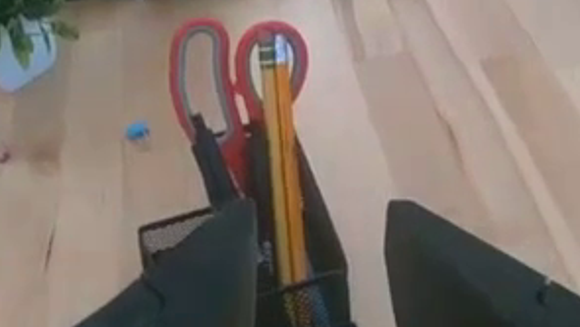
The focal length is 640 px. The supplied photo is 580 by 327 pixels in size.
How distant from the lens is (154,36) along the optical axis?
56.6 cm

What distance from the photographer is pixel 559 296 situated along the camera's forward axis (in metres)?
0.071

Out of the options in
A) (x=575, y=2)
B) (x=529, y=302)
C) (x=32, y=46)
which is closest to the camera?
(x=529, y=302)

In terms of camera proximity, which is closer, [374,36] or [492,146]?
[492,146]

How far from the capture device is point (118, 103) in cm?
51.7

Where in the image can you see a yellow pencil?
(278,182)

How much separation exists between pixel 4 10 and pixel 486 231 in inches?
14.83

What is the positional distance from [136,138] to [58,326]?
153 millimetres

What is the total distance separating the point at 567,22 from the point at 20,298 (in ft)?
1.494

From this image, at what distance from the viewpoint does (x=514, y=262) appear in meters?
0.080

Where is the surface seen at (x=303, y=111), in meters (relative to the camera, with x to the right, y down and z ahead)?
(0.010, -0.040, 0.489)

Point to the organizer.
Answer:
(270, 310)

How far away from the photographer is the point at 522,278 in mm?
75

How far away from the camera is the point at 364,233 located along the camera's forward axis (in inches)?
16.36

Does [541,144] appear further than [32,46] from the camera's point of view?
No

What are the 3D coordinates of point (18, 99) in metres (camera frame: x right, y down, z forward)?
(-0.231, -0.055, 0.535)

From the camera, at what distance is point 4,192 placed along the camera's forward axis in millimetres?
472

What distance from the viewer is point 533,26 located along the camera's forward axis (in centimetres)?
51.5

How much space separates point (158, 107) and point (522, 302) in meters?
0.462
